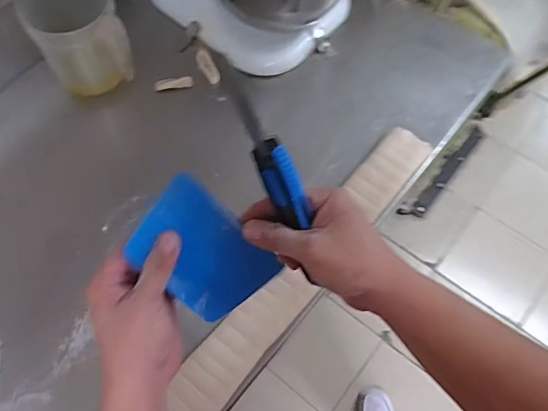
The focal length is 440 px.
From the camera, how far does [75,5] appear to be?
0.68m

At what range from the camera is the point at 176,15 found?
87.1 centimetres

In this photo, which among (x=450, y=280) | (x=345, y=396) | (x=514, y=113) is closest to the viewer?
(x=345, y=396)

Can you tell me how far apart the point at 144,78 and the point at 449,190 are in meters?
1.21

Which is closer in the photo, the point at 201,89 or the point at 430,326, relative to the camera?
the point at 430,326

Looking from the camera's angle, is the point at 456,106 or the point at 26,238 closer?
the point at 26,238

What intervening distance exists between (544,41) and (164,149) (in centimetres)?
93.2

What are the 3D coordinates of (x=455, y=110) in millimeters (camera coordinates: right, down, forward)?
(301, -158, 790)

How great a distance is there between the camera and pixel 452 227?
1.62 m

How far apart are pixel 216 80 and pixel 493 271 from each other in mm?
1218

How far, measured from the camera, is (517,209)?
1.71 meters

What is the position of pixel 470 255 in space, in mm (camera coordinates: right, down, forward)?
(660, 172, 1576)

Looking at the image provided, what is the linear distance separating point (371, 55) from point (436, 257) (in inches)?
36.35

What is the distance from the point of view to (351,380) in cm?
137.1

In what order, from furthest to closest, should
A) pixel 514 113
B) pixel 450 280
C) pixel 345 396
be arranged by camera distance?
pixel 514 113 > pixel 450 280 > pixel 345 396

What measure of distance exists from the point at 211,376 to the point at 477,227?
1321mm

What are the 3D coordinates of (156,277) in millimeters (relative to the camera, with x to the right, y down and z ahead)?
(-97, 60, 357)

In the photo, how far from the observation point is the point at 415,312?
1.121 ft

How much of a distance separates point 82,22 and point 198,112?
0.23m

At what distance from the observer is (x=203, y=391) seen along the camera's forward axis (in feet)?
1.81

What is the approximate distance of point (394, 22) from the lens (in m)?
0.90

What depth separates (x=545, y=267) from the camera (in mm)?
1565

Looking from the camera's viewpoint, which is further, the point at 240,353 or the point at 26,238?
the point at 26,238
